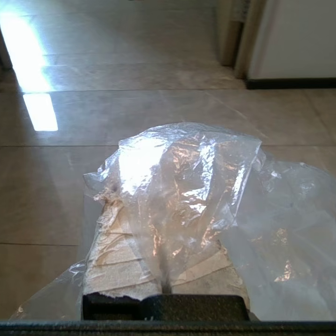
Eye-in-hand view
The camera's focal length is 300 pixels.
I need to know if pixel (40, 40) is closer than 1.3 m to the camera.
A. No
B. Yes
A.
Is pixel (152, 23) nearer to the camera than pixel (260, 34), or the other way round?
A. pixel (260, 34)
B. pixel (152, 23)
A.
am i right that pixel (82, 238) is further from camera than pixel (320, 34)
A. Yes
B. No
B.
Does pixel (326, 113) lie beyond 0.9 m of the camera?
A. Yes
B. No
A.
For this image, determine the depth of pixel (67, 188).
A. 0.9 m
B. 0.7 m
A.
